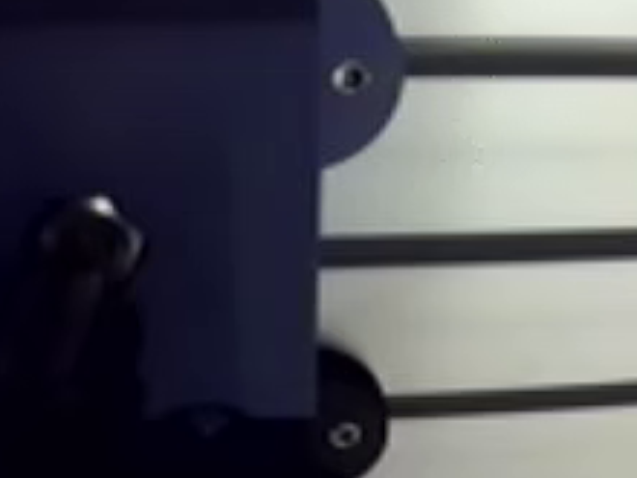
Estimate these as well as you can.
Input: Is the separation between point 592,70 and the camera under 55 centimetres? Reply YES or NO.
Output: YES
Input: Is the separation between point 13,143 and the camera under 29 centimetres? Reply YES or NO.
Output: YES
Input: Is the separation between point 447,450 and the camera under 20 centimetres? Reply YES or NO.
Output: NO
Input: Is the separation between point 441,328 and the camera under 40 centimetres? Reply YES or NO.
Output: YES
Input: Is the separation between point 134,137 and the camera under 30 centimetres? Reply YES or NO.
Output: YES
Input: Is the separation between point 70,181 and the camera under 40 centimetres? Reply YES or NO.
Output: YES
